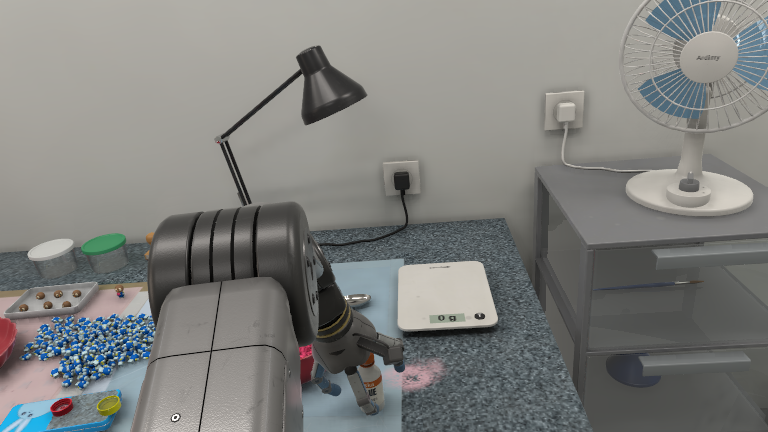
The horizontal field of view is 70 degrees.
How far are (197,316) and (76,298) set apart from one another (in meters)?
1.031

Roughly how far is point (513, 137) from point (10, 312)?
1122mm

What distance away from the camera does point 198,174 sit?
1301 millimetres

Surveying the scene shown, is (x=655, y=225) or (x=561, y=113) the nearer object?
(x=655, y=225)

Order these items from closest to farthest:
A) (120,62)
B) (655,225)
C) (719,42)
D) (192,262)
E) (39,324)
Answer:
1. (192,262)
2. (719,42)
3. (655,225)
4. (39,324)
5. (120,62)

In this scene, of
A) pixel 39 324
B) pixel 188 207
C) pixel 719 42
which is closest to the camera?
pixel 719 42

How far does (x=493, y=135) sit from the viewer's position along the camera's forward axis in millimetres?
1240

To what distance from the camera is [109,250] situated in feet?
3.985

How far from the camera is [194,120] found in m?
1.247

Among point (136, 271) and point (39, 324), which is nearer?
point (39, 324)

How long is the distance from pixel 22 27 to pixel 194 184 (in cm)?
48.3

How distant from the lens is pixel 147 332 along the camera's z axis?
98.5 centimetres

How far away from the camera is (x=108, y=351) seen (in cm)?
92.1

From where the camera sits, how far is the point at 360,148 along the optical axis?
126.2 centimetres

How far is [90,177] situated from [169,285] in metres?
1.189

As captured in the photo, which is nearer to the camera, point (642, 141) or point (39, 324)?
point (39, 324)

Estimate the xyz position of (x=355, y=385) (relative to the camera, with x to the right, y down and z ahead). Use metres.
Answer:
(-0.035, 0.209, 0.672)

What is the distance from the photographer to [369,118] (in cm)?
123.2

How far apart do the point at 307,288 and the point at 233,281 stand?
0.140ft

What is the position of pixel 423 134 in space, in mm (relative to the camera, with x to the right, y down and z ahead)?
(90, -186, 1244)

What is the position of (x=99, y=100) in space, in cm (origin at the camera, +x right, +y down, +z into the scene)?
(-64.5, -26.2, 123.5)

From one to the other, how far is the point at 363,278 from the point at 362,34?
20.32 inches

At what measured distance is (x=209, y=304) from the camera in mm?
277
